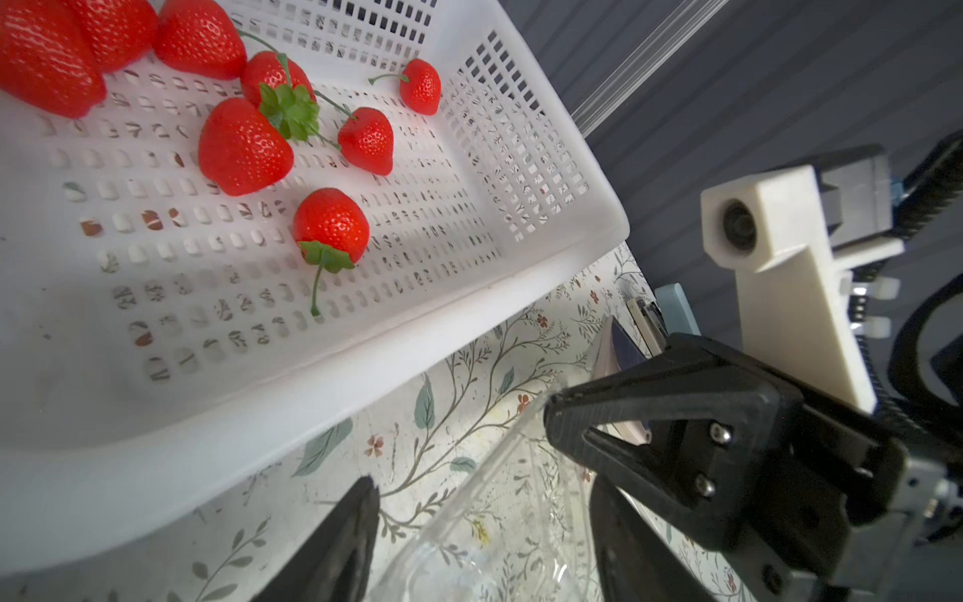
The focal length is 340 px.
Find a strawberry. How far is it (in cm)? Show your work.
Pixel: (245, 157)
Edge pixels: (214, 181), (268, 121)
Size in pixels = √((268 - 214)² + (181 - 121)²) = 81 px
Real size ≈ 3.9 cm
Distance = focal length · real size / size in pixels = 340 · 3.9 / 81 = 16.4 cm
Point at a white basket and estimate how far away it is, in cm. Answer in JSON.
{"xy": [172, 368], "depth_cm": 14.1}
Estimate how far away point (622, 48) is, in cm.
58.8
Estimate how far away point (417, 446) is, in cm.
19.6
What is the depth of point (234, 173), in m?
0.164
